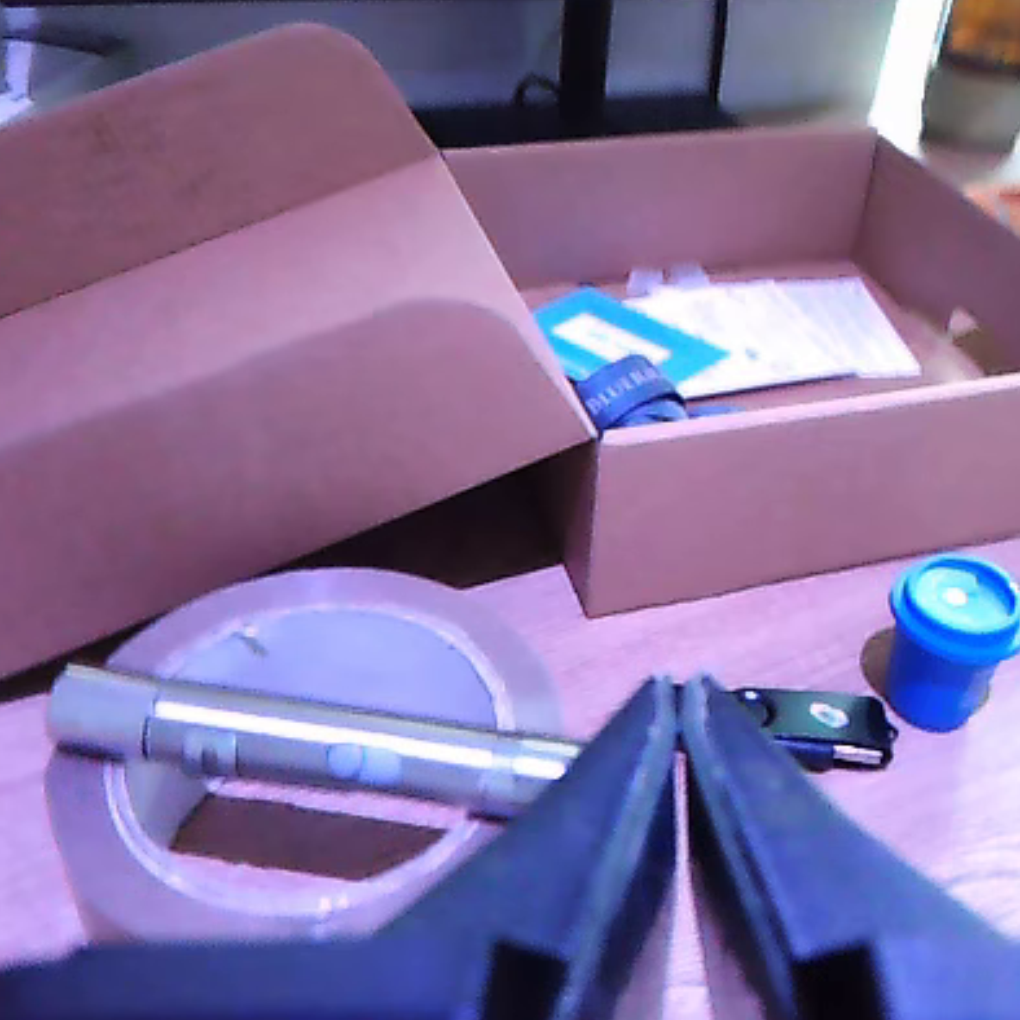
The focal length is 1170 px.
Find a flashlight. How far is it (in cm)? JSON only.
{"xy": [314, 744], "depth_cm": 23.3}
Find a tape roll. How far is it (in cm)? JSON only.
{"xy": [324, 622], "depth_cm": 28.4}
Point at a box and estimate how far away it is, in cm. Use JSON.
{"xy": [881, 456], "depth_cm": 35.7}
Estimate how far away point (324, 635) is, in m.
0.285
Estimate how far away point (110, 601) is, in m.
0.300
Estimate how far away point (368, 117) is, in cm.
44.5
